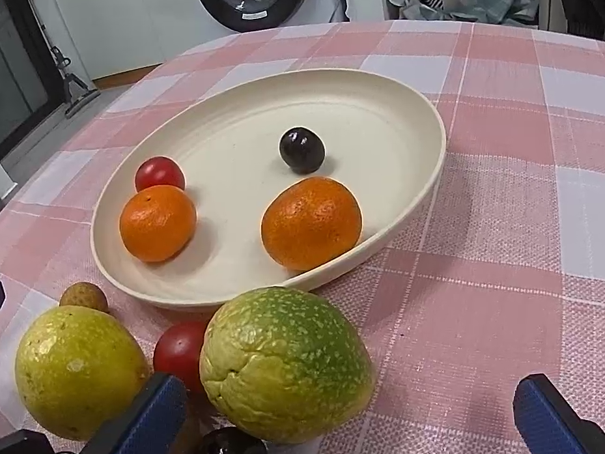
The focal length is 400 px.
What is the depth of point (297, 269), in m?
0.156
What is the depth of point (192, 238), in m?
0.197
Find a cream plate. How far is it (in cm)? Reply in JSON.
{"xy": [383, 136], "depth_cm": 22.0}
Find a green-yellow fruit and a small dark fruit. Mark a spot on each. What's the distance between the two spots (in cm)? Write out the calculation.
Green-yellow fruit: at (286, 365), depth ~ 9.9 cm
Small dark fruit: at (300, 145), depth ~ 20.2 cm
Gap in the image plane ~ 9.0 cm
Depth gap = 20.2 - 9.9 = 10.3 cm
Total distance = sqrt(gap in the image plane**2 + depth gap**2) = sqrt(9.0**2 + 10.3**2) = 13.7 cm
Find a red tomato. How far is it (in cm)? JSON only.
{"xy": [155, 171], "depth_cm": 19.9}
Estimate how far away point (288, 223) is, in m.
0.147
